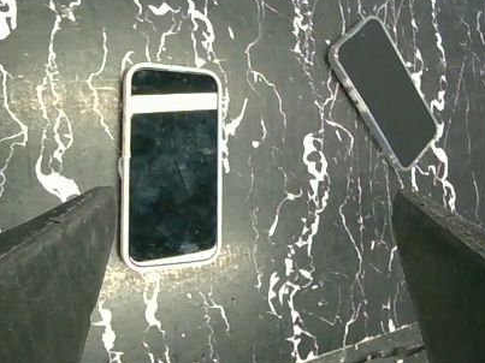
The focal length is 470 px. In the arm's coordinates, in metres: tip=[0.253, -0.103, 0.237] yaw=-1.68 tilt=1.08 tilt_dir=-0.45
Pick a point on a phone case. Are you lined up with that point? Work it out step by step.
Phone case: at (333, 53)
Where the gripper would land if lowered straight down: (96, 194)
Error right in the picture ≈ 0.203 m
Error up in the picture ≈ 0.130 m
Picture right, in the arm's axes = (cos(yaw), sin(yaw)) = (cos(-1.68), sin(-1.68)) = (-0.109, -0.994)
Picture up, in the arm's axes = (-sin(yaw), cos(yaw)) = (0.994, -0.109)
Move = error right · picture right + error up · picture up = 0.203 · (-0.109, -0.994) + 0.130 · (0.994, -0.109) = (0.107, -0.216) m
Goal = tip + move = (0.253, -0.103) + (0.107, -0.216) = (0.360, -0.319) m
Length of the move = √(0.107² + (-0.216)²) = 0.241 m
Lined up (within 0.02 m)? 0.241 ≥ 0.02, so no
